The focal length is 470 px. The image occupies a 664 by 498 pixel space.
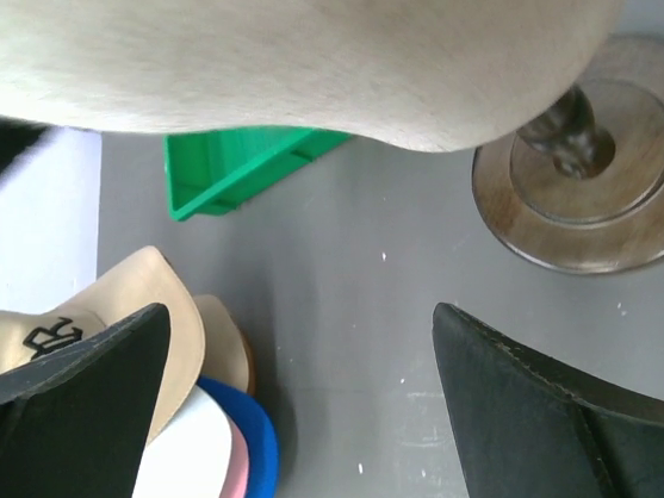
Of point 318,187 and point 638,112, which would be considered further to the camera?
point 318,187

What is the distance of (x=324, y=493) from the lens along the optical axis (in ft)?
1.396

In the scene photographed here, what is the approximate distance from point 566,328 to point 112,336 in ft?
0.965

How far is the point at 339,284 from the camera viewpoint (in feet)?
1.456

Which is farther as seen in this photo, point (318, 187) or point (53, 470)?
point (318, 187)

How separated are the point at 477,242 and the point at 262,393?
0.904 ft

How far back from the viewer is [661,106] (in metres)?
0.276

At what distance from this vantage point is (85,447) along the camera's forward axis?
0.296ft

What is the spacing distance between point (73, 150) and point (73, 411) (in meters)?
0.939

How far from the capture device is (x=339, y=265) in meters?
0.447

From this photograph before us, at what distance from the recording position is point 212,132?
0.604 meters

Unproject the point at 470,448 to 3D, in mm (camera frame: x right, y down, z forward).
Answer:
(34, 50, 117)

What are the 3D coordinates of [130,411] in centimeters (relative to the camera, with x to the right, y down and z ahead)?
(-5.0, 4.1, 11.4)

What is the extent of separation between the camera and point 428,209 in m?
0.392

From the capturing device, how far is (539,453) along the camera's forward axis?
3.27 inches

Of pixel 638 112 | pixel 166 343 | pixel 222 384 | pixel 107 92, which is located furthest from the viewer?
pixel 222 384

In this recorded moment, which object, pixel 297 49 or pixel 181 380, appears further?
pixel 181 380

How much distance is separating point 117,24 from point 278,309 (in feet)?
1.455

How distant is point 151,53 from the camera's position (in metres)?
0.067

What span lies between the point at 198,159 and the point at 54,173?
1.428ft

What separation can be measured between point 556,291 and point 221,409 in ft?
0.881

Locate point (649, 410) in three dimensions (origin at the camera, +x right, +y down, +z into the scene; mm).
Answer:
(48, 24, 72)

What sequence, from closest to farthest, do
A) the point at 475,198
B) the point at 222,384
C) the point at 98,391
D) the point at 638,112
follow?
the point at 98,391
the point at 638,112
the point at 475,198
the point at 222,384
